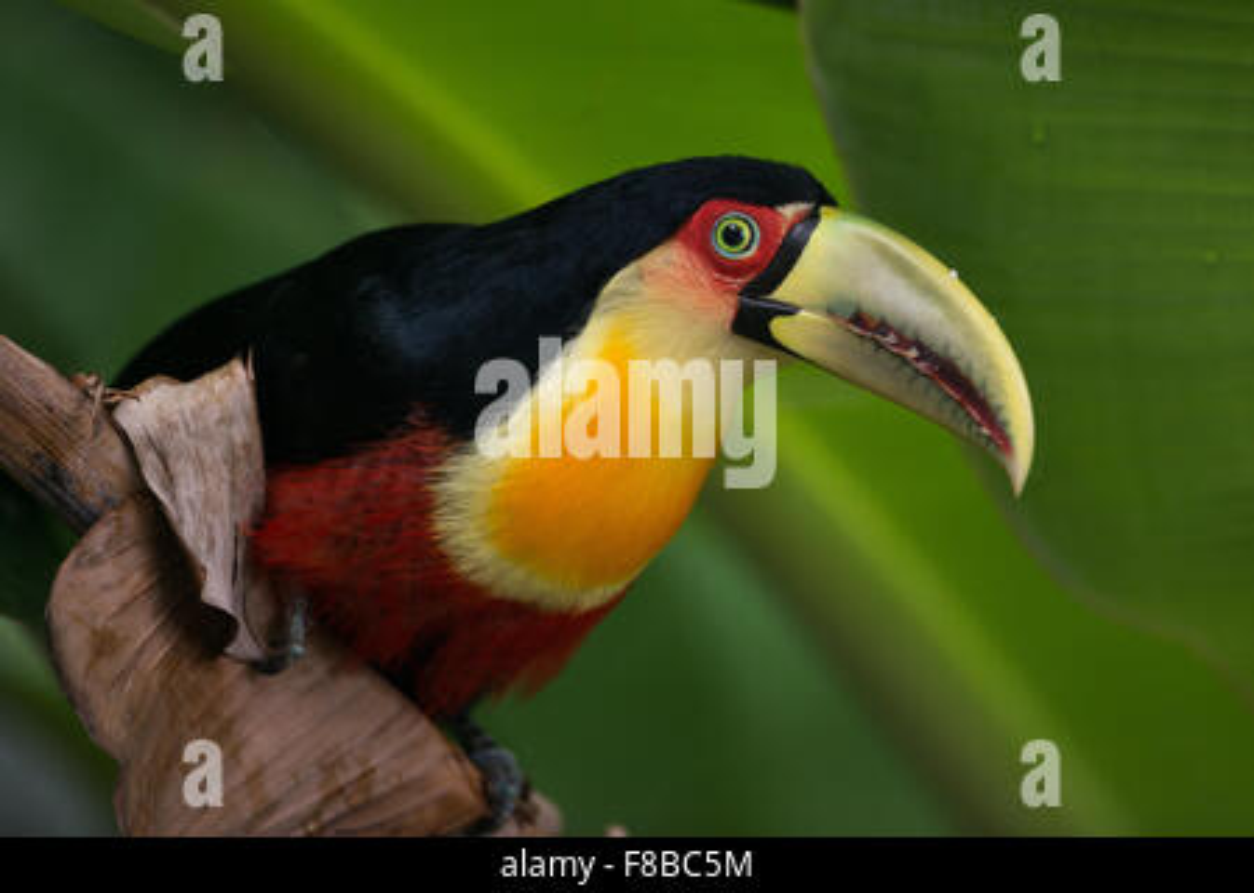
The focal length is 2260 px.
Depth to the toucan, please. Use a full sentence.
The toucan sits 0.641 metres from the camera.
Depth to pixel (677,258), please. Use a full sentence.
Pixel (677,258) sits 0.644 metres from the camera.
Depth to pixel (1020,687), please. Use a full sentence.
Pixel (1020,687) sits 0.749 metres from the camera.
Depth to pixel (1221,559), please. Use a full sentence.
Pixel (1221,559) sits 0.675 metres from the camera.
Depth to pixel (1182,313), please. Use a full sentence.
Pixel (1182,313) sits 0.653 metres from the camera.
